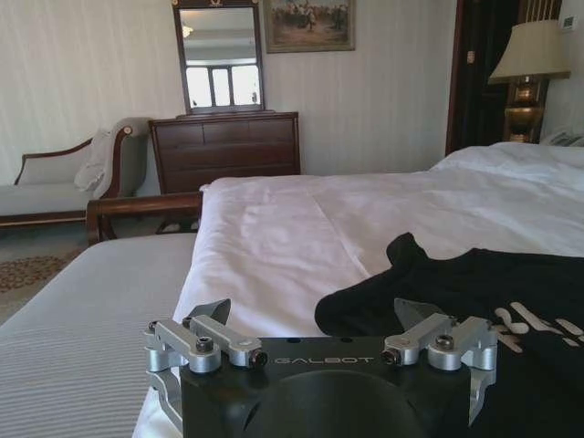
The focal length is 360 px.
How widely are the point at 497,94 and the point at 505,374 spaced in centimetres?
356.9

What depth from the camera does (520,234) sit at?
750 mm

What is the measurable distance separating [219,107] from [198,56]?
0.440 meters

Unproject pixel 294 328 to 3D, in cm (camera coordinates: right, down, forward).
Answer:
(0.2, 13.9, 47.9)

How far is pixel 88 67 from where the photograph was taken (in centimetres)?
295.6

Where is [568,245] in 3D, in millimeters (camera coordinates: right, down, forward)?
(530, 40, 683)

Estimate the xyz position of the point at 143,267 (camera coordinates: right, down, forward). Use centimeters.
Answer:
(-46.4, 13.6, 111.4)

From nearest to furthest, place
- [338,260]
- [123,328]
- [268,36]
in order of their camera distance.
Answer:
[338,260] → [123,328] → [268,36]

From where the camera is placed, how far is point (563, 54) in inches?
81.35

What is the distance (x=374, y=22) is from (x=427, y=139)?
1.189 metres

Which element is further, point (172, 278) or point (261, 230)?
point (172, 278)

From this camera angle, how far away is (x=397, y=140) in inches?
138.15

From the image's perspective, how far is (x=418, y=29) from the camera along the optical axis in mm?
3230

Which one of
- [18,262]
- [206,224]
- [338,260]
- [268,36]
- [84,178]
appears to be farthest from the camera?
[268,36]

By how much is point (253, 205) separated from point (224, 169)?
187.8 cm

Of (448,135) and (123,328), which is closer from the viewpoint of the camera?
(123,328)

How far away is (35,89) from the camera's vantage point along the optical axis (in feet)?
9.667

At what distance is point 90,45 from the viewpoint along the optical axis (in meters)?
2.912

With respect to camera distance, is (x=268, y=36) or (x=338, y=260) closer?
(x=338, y=260)

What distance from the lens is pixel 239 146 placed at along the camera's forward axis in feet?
9.356

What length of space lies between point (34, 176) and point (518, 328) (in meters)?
3.604

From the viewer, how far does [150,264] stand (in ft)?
3.724

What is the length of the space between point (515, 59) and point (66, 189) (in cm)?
316.8
